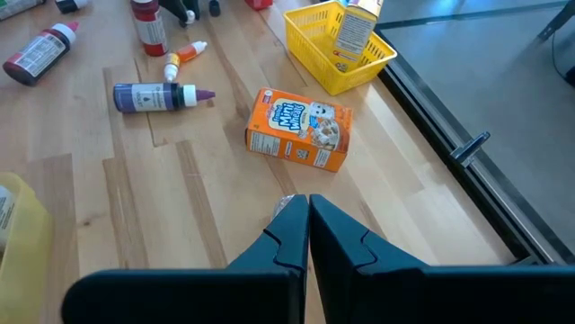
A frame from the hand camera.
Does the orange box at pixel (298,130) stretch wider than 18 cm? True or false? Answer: False
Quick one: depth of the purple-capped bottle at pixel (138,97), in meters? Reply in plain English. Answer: The estimated depth of the purple-capped bottle at pixel (138,97) from the camera is 0.354 m.
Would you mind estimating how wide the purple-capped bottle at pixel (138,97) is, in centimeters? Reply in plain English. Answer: To fit around the purple-capped bottle at pixel (138,97), the fingers should spread 3.3 cm.
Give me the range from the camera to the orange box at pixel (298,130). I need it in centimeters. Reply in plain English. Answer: The orange box at pixel (298,130) has a depth from the camera of 34.5 cm.
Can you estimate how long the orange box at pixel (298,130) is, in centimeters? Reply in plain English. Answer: The longest side of the orange box at pixel (298,130) is approximately 11.9 cm.
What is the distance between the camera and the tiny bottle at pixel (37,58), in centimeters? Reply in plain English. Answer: The camera is separated from the tiny bottle at pixel (37,58) by 36.5 cm.
